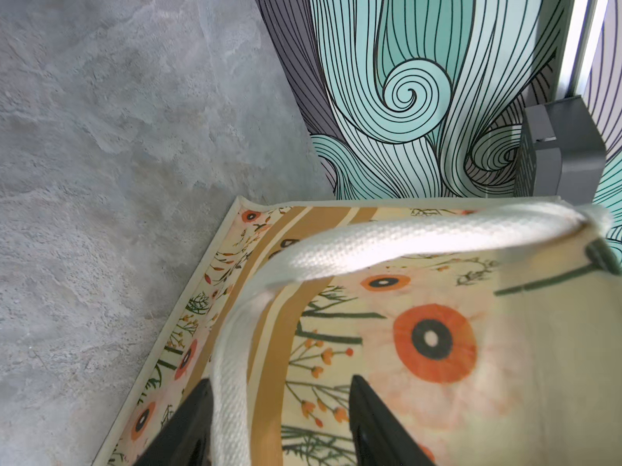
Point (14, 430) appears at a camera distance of 15.1 centimetres.
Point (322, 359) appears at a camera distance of 12.7 centimetres.
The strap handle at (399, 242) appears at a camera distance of 9.5 centimetres.
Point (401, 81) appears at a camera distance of 47.8 centimetres.
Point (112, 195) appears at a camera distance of 21.3 centimetres.
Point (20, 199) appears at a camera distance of 16.0 centimetres.
